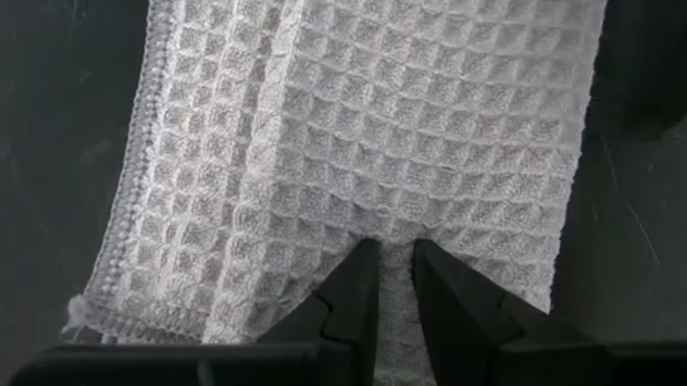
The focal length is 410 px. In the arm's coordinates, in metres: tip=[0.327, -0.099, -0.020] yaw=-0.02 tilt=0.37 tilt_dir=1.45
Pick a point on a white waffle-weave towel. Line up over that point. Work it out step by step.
White waffle-weave towel: at (371, 125)
Going straight down, the gripper lands at: (399, 262)
Offset right in the picture ≈ -0.008 m
Offset up in the picture ≈ 0.035 m
Picture right, in the arm's axes = (cos(yaw), sin(yaw)) = (cos(-0.02), sin(-0.02)) = (1.000, -0.020)
Picture up, in the arm's axes = (-sin(yaw), cos(yaw)) = (0.020, 1.000)
Move = offset right · picture right + offset up · picture up = -0.008 · (1.000, -0.020) + 0.035 · (0.020, 1.000) = (-0.007, 0.035) m
New position = tip + move = (0.327, -0.099) + (-0.007, 0.035) = (0.320, -0.064) m
Distance to move = √((-0.007)² + 0.035²) = 0.036 m
Lined up before moving (within 0.02 m)? 0.036 ≥ 0.02, so no
